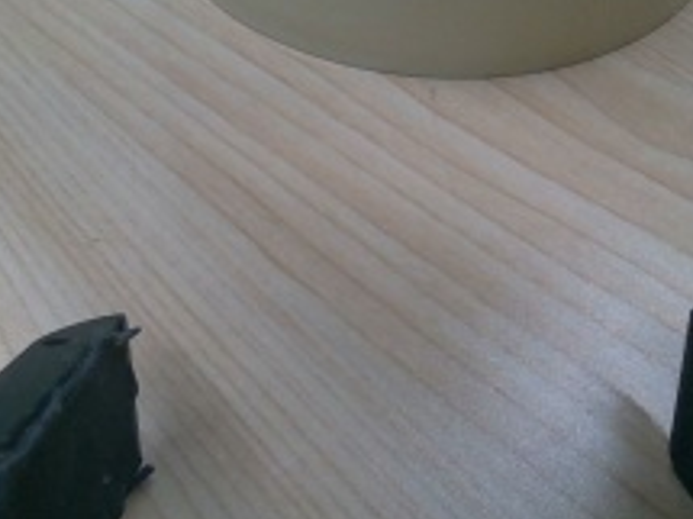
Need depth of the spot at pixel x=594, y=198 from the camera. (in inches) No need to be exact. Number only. 5
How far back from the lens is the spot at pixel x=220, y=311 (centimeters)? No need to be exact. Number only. 11
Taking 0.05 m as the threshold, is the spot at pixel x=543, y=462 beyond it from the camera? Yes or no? Yes.
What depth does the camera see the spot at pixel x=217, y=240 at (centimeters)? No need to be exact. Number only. 12
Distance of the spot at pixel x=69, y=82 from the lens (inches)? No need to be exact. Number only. 6
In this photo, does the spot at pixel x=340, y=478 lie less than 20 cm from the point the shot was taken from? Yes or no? Yes.
